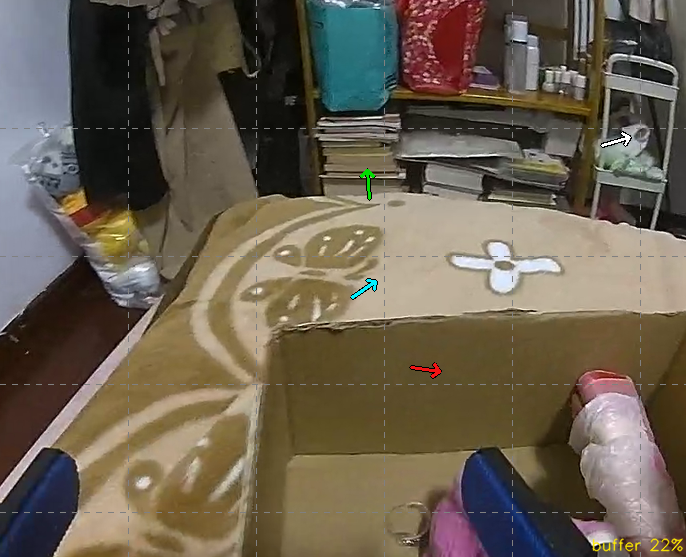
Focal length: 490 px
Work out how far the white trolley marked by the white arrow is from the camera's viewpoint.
102.1 cm

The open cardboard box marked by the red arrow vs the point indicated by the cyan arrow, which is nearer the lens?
the open cardboard box marked by the red arrow

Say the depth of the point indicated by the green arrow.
116.0 cm

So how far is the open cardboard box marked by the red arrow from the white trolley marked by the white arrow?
109.2 cm

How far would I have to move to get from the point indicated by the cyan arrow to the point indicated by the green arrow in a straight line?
76.3 cm

